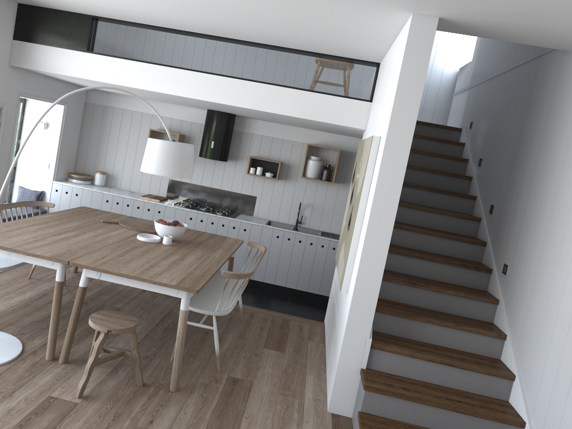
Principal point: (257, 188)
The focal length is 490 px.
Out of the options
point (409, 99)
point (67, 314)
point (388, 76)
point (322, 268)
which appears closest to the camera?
point (409, 99)

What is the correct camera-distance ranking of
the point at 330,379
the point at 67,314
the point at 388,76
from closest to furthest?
the point at 330,379 → the point at 388,76 → the point at 67,314

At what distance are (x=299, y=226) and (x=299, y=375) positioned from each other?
10.6ft

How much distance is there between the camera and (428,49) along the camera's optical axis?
3.32 metres

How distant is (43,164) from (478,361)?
19.7 feet

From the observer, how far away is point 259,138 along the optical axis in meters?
7.18

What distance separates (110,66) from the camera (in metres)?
5.42

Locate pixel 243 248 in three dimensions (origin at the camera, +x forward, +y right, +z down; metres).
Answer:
(6.72, -0.18, 0.82)

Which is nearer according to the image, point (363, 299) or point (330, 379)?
point (363, 299)

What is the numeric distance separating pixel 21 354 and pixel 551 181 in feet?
13.0

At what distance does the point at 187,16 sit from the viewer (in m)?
4.63

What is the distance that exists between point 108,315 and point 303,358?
187 cm

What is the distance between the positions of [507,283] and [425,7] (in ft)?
7.26

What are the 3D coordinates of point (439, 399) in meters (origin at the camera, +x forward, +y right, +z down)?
(3.22, 1.19, 1.38)

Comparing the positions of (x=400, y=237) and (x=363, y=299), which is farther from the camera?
(x=400, y=237)

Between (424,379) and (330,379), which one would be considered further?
(330,379)

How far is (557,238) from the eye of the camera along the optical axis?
324 cm

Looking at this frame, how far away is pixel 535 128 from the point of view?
3.92 metres

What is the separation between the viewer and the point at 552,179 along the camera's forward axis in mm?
3471

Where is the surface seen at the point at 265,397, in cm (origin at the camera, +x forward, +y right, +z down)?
(359, 6, 152)

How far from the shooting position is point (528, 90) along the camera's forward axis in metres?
4.21

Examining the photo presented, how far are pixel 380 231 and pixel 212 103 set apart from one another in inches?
108

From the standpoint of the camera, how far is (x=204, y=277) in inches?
145
